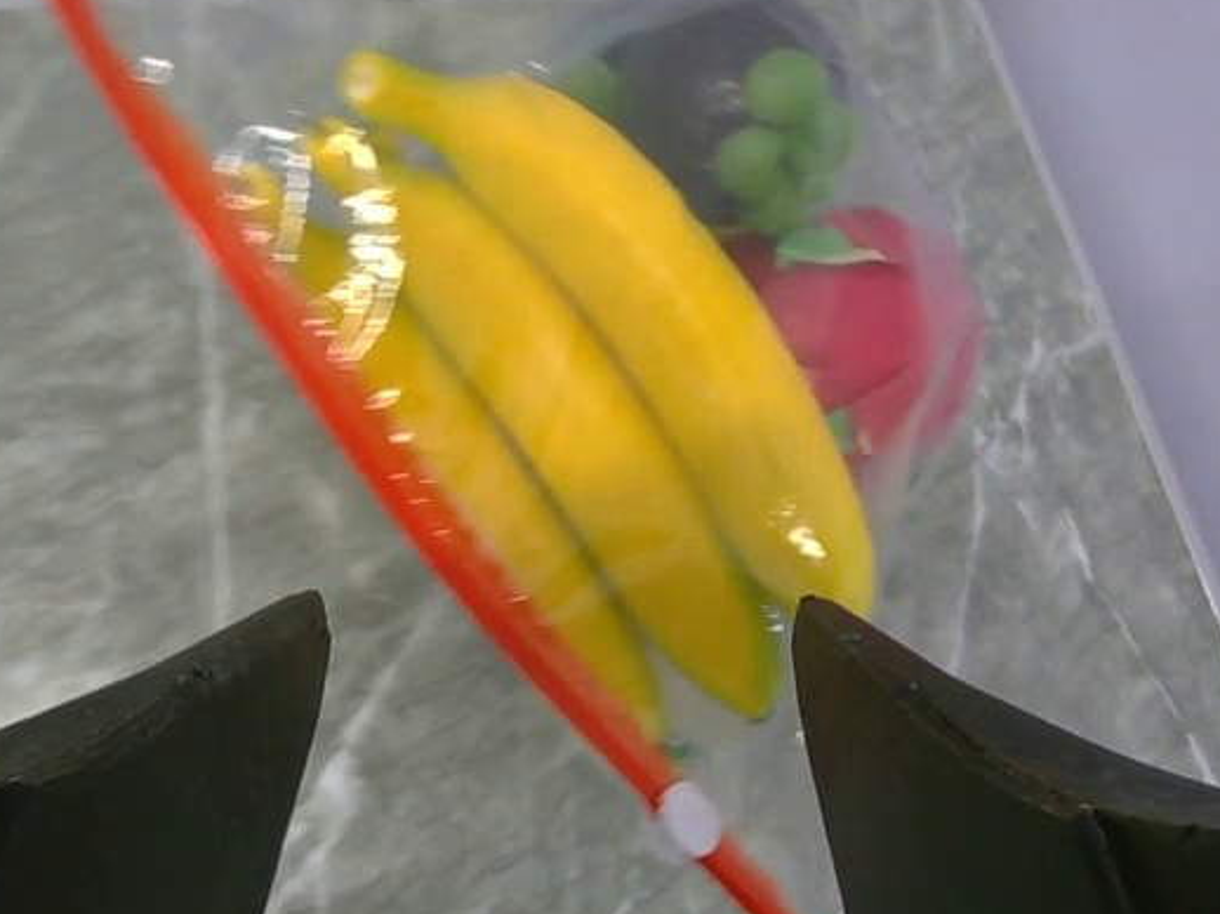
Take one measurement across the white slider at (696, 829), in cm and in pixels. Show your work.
True size ≈ 1.6 cm
Edges: (668, 790), (712, 852)
Size in pixels = √((712 − 668)² + (852 − 790)²) = 76 px
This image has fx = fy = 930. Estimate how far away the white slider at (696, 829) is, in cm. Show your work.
Distance = focal length × true size / size in pixels = 930 × 1.6 / 76 = 19.6 cm
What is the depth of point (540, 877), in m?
0.302
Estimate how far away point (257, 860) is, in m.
0.120
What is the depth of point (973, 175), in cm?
40.3
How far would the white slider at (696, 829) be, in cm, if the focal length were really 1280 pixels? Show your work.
Distance = focal length × true size / size in pixels = 1280 × 1.6 / 76 = 26.9 cm
